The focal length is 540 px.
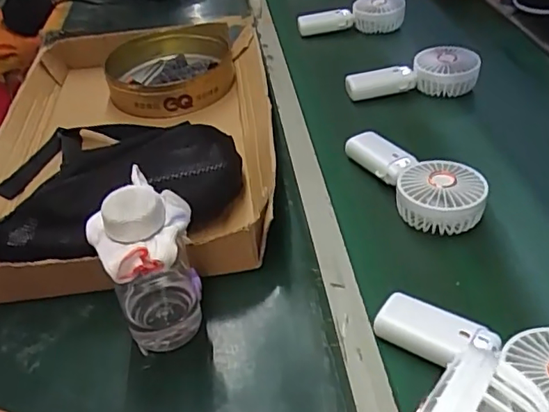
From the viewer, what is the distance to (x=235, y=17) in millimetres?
920

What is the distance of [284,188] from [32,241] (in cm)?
27.0

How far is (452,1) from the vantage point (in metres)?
0.92

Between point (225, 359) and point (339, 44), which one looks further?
point (339, 44)

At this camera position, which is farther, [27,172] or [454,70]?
[454,70]

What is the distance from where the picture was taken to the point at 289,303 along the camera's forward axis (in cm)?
49.0

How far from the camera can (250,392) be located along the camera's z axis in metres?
0.42

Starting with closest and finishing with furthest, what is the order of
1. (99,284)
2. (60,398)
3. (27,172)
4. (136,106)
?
(60,398), (99,284), (27,172), (136,106)

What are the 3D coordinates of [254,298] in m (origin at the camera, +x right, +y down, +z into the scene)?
(-0.019, 0.087, 0.502)

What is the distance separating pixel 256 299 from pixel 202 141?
19.3cm

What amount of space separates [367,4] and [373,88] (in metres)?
0.23

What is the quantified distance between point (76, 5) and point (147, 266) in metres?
0.77

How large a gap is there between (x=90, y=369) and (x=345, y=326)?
0.729 feet

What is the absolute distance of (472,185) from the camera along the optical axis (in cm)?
55.8

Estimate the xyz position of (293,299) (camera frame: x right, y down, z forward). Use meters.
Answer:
(0.018, 0.085, 0.493)

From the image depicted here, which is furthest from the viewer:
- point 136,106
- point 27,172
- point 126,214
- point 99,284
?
point 136,106

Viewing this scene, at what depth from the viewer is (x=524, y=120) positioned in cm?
72.7

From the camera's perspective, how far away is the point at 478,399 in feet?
0.72

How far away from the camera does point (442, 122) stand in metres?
0.74

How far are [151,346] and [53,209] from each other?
0.17 meters

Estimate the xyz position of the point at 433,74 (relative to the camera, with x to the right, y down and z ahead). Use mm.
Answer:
(217, -179, 750)

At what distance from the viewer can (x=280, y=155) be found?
25.51 inches

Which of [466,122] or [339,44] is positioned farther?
[339,44]
